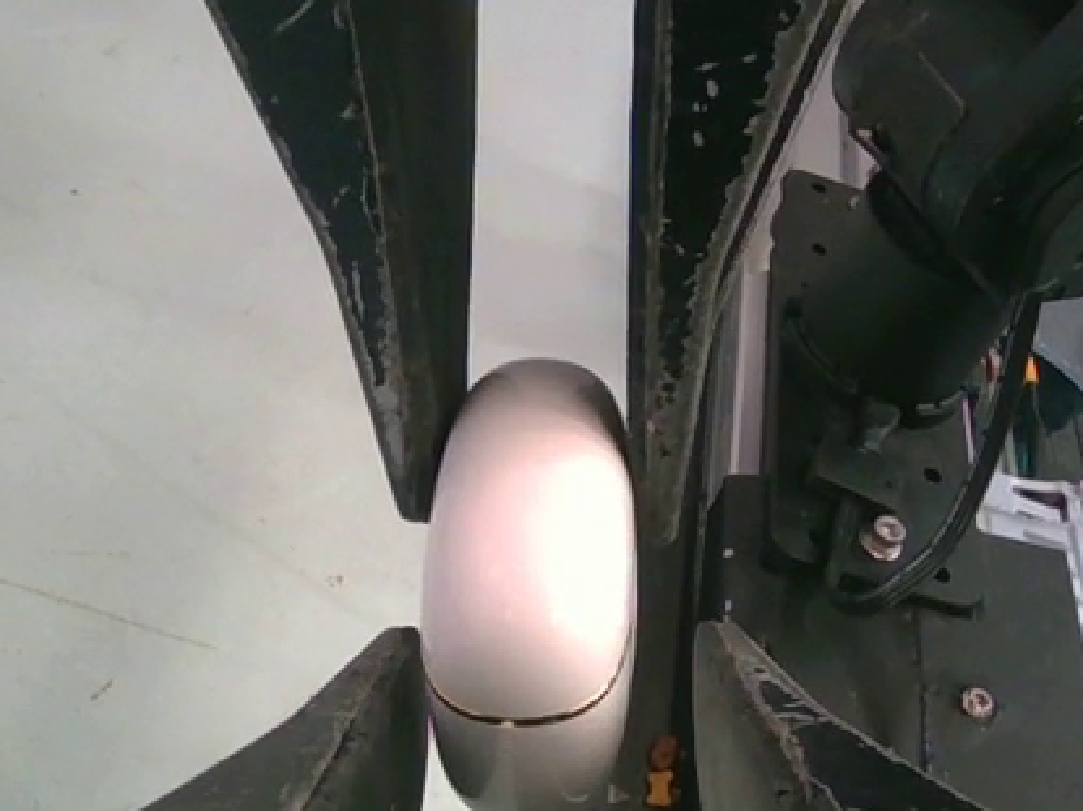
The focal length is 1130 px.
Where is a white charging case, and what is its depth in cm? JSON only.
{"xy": [528, 575], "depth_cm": 11.1}
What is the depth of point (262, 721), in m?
0.27
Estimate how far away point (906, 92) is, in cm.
29.6
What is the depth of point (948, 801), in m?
0.09
